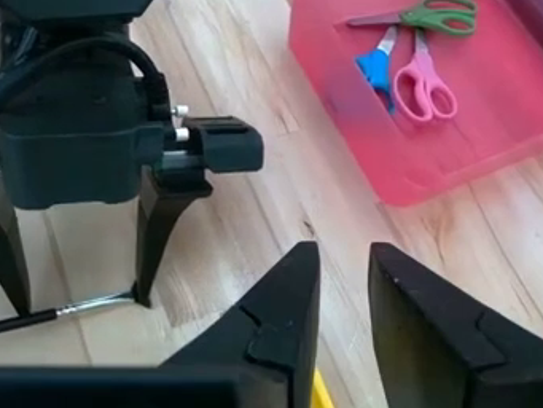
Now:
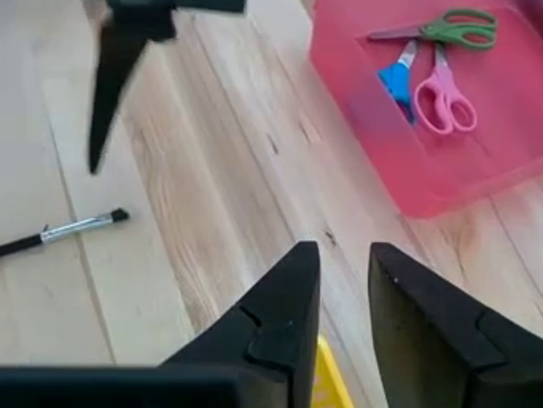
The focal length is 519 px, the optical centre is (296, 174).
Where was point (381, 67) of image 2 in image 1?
[360, 54]
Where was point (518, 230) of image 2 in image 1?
[497, 217]
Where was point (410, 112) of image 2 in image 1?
[389, 99]
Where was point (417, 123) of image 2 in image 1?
[397, 110]
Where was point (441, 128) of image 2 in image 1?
[421, 115]
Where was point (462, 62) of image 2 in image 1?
[442, 49]
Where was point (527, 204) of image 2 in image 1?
[507, 191]
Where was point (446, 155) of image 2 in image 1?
[426, 142]
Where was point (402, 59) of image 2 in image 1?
[381, 46]
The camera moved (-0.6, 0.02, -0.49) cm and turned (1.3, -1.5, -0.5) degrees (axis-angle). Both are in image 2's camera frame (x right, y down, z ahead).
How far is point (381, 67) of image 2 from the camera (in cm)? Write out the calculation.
Same point in image 1: (360, 54)
Lens distortion: small
With the camera's turn undone = (360, 54) rotated by (-1.3, 1.5, 0.5) degrees = (374, 67)
Parallax in x = 374 - 381 = -7 px, too small to triangulate
Estimated depth: about 43.3 cm
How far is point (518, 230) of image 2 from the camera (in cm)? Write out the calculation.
Same point in image 1: (497, 217)
Lens distortion: small
With the camera's turn undone = (497, 217) rotated by (-1.3, 1.5, 0.5) degrees = (513, 231)
Parallax in x = 513 - 518 = -5 px, too small to triangulate
Estimated depth: about 38.4 cm
